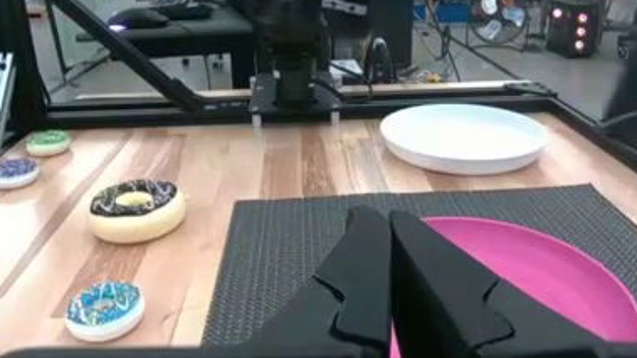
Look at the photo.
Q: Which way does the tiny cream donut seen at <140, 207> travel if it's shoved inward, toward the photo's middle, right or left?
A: Right
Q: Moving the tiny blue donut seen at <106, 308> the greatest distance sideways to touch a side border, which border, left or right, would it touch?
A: Right
